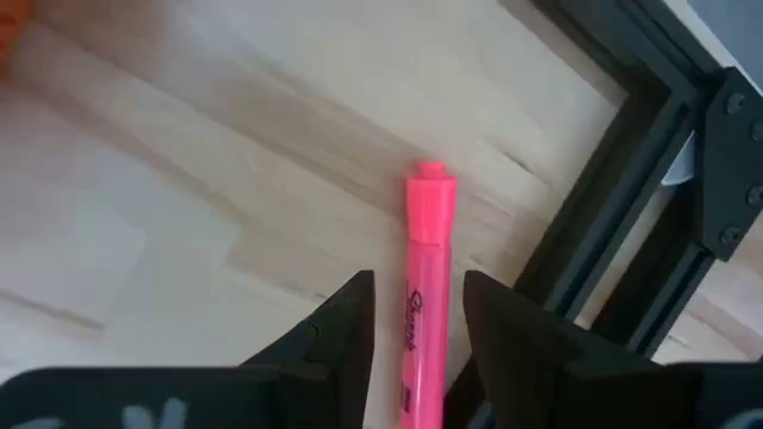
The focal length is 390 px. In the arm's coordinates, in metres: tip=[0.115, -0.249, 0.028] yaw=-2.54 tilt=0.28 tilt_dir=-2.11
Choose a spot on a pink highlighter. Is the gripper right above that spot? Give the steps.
Pink highlighter: at (430, 186)
Going straight down, the gripper lands at: (380, 236)
Offset right in the picture ≈ 0.017 m
Offset up in the picture ≈ 0.021 m
Picture right, in the arm's axes = (cos(yaw), sin(yaw)) = (cos(-2.54), sin(-2.54)) = (-0.824, -0.566)
Picture up, in the arm's axes = (-sin(yaw), cos(yaw)) = (0.566, -0.824)
Move = offset right * picture right + offset up * picture up = 0.017 * (-0.824, -0.566) + 0.021 * (0.566, -0.824) = (-0.002, -0.027) m
Goal = tip + move = (0.115, -0.249) + (-0.002, -0.027) = (0.113, -0.276) m
Distance to move = sqrt((-0.002)^2 + (-0.027)^2) = 0.027 m
Lined up (within 0.02 m)? 0.027 >= 0.02, so no
